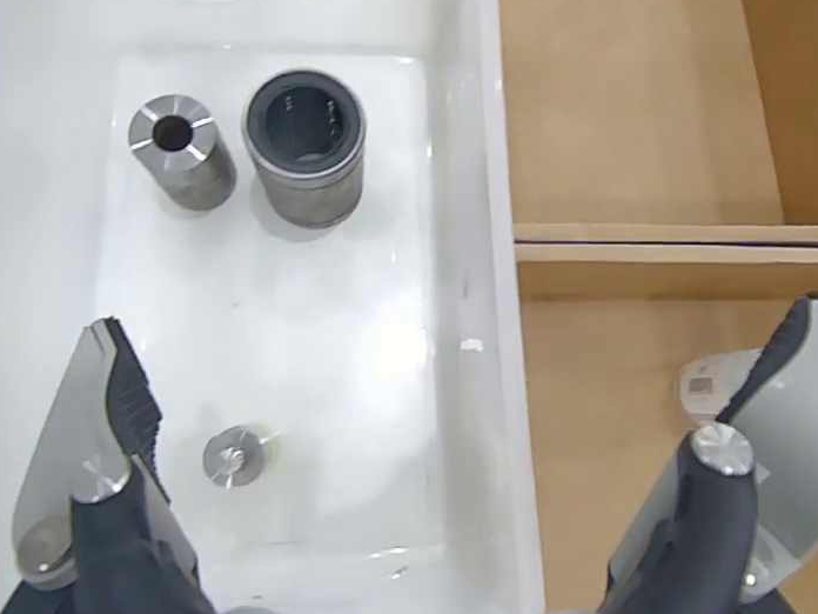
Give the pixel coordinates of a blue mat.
This image doesn't seem to have a blue mat in it.
Locate any bin with one point.
(x=490, y=73)
Can you see the collet?
yes
Find any boxes and give the pixel.
(x=644, y=38)
